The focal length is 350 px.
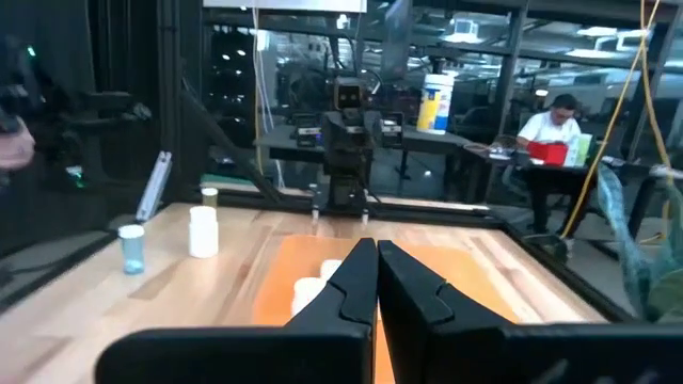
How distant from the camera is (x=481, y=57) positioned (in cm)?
339.9

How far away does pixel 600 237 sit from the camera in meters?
3.138

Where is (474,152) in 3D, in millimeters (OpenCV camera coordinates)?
(939, -305, 2552)

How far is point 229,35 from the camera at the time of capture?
3.399 metres

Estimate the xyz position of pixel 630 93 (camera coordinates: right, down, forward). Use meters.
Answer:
(2.693, -0.953, 3.255)

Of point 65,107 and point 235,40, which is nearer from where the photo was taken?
point 65,107

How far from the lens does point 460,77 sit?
11.258ft

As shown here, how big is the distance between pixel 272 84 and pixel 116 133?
274.4 cm

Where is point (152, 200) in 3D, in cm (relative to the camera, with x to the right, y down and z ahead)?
(-38.5, 1.3, 67.6)

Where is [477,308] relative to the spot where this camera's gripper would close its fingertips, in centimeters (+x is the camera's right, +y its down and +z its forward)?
(1.3, 0.3, -4.7)

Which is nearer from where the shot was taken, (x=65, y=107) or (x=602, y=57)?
(x=65, y=107)

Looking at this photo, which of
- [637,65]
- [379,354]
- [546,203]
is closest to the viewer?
[379,354]

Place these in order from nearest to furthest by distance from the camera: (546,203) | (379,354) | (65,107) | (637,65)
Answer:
(379,354) → (65,107) → (546,203) → (637,65)

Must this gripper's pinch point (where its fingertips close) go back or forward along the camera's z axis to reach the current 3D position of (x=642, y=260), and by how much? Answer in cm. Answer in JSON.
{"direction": "forward", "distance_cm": 17.9}

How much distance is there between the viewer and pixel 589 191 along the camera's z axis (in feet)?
8.473

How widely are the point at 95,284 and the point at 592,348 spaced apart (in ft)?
1.768

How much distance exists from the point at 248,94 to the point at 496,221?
3.210m

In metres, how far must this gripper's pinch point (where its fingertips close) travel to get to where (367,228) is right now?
0.609

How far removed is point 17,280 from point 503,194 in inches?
137.34

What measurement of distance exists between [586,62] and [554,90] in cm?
44.0

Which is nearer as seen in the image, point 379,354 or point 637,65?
point 379,354

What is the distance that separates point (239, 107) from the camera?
138.91 inches

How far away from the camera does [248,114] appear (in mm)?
3547

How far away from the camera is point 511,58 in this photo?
3.401 m

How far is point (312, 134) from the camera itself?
586 millimetres

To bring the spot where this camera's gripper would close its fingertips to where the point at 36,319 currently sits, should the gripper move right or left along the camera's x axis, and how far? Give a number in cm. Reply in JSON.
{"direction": "left", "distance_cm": 34.2}

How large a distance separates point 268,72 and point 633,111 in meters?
3.556
